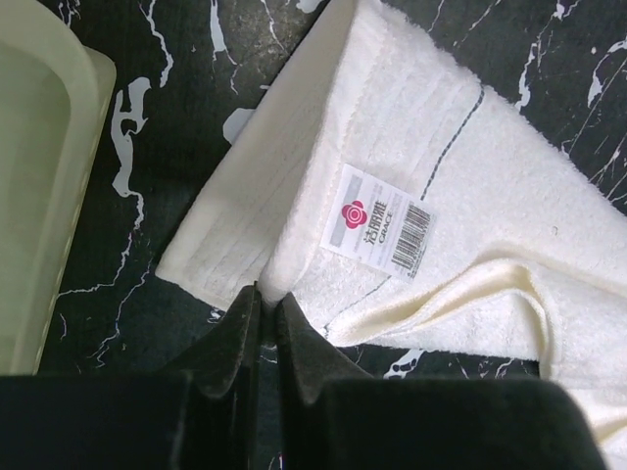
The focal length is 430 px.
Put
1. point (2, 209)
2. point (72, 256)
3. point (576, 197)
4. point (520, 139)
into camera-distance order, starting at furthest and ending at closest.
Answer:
point (576, 197), point (520, 139), point (72, 256), point (2, 209)

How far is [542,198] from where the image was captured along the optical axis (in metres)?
0.231

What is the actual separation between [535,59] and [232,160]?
147 millimetres

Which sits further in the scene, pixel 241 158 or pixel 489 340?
pixel 489 340

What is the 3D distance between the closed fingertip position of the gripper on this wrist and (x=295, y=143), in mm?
70

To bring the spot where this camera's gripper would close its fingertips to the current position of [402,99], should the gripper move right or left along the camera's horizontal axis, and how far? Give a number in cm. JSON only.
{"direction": "right", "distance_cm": 5.4}

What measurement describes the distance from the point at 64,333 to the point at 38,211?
0.223 ft

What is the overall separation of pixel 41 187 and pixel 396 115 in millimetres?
156

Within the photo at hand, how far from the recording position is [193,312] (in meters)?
0.218

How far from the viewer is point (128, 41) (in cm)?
15.9

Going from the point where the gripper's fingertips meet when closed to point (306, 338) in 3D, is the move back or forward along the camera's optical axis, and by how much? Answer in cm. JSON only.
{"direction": "back", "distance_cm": 5.5}

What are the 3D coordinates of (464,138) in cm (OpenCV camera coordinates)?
(7.1, -4.5, 20.7)

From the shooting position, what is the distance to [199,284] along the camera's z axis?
20.7 centimetres

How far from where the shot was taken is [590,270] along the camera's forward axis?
0.255m

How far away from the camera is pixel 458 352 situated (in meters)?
0.269

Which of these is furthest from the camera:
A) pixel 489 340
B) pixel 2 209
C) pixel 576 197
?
pixel 489 340

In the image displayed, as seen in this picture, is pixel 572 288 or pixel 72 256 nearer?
pixel 72 256

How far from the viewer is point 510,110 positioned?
0.694ft

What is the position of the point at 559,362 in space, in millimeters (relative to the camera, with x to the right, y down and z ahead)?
(154, 81, 278)

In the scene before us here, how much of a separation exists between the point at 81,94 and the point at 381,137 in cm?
13.0

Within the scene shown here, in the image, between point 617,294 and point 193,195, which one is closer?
point 193,195

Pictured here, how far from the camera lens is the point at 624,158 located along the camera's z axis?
0.792 ft

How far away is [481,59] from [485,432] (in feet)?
0.658

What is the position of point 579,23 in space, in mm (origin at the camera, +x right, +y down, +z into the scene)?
(119, -96, 202)

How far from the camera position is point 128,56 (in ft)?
0.528

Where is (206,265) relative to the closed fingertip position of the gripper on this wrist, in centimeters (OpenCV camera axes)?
(-3.7, -0.5, 5.5)

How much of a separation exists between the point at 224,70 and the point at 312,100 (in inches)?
1.50
